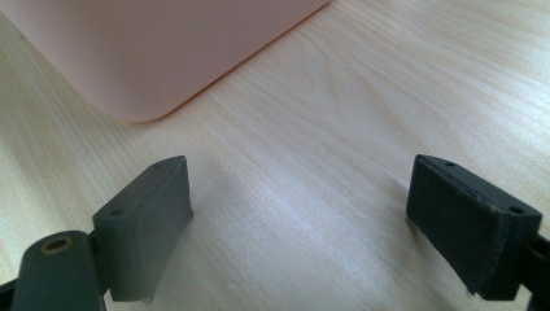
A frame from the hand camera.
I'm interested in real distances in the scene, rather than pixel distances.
<question>Calculate the distance from the spot at [226, 185] to the spot at [217, 228].</question>
<answer>The distance is about 0.017m.</answer>
<question>Calculate the distance from the spot at [324, 162] to the spot at [428, 82].</question>
<answer>The distance is about 0.068m.</answer>
<question>Calculate the distance from the spot at [455, 56] to the spot at [400, 235].</question>
<answer>The distance is about 0.101m.</answer>
<question>Estimate how far from the lens the spot at [226, 185] is.</question>
<answer>Somewhere near 0.109m.</answer>
<question>Compute the depth of the spot at [483, 284] in camera coordinates.</question>
<answer>Roughly 0.066m from the viewpoint.</answer>
<question>Tell me which of the spot at [428, 82] and the spot at [217, 228] sits nearer to the lens.</question>
<answer>The spot at [217, 228].</answer>
<question>I want the one farther from the camera, the spot at [324, 162] or the spot at [455, 56].</question>
<answer>It would be the spot at [455, 56].</answer>
<question>How far is the spot at [400, 235] from where the picture was taken?</question>
<answer>I'd say 0.100m.</answer>
